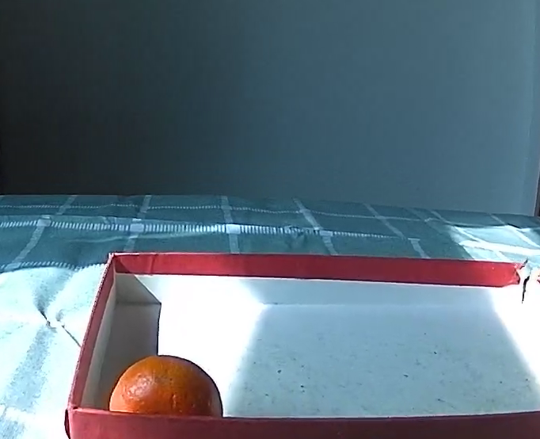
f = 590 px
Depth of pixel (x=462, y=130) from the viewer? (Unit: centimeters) 117.2 centimeters
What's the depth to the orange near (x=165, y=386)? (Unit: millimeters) 213 millimeters
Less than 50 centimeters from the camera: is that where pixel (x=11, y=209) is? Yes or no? no
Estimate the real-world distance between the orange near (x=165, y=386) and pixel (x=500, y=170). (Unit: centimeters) 110.3 centimeters
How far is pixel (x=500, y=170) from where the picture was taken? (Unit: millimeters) 1170 millimeters
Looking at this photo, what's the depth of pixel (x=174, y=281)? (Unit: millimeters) 383 millimeters
